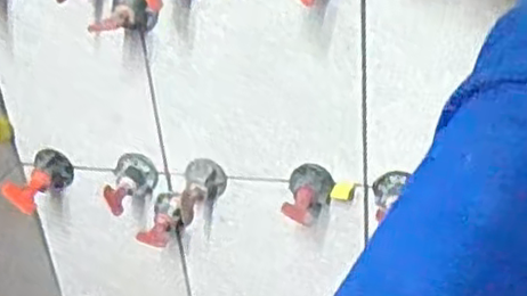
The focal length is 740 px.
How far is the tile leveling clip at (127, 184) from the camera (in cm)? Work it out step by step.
Edges: (145, 156), (115, 216)
True span ≈ 5.0 cm
Apparent span = √((145 - 115)² + (216 - 156)²) = 67 px
Distance = focal length × true span / apparent span = 740 × 5.0 / 67 = 55.2 cm
